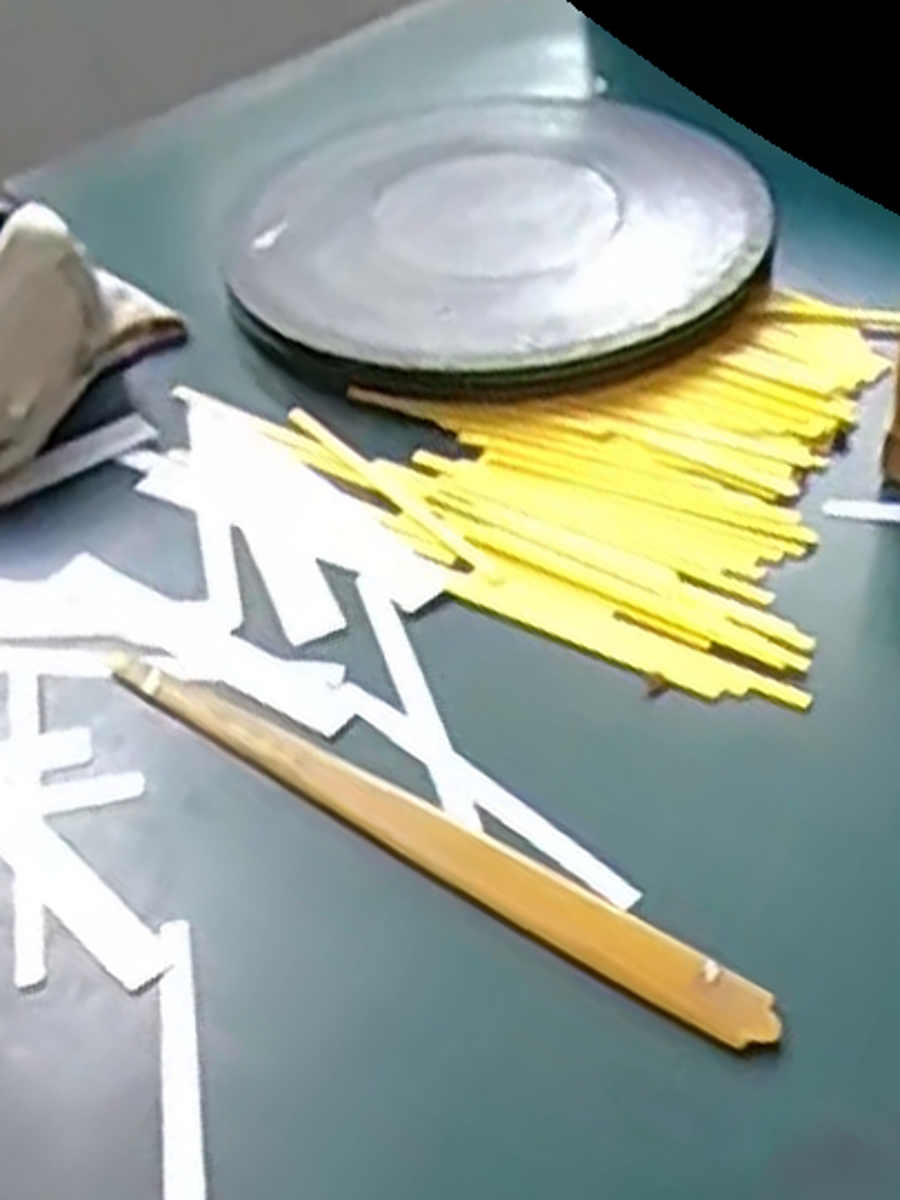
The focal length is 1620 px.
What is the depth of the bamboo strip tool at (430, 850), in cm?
41.8
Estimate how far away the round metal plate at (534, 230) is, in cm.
61.1
